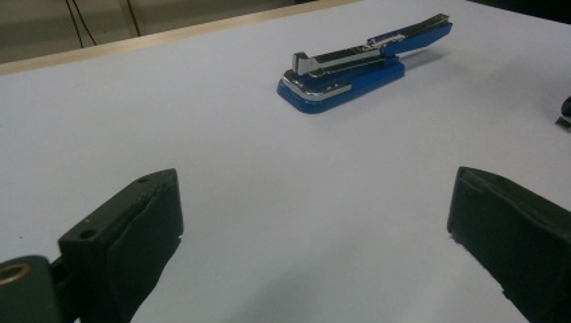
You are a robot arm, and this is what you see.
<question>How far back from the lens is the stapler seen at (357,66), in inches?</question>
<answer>10.8 in</answer>
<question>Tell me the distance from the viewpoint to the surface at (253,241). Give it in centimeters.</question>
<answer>16.4 cm</answer>
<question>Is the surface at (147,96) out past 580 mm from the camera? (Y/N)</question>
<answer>N</answer>
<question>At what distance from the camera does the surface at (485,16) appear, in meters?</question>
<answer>0.447 m</answer>
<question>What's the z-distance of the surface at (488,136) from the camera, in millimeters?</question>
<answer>235 mm</answer>
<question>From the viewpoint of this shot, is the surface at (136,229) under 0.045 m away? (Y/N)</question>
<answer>N</answer>
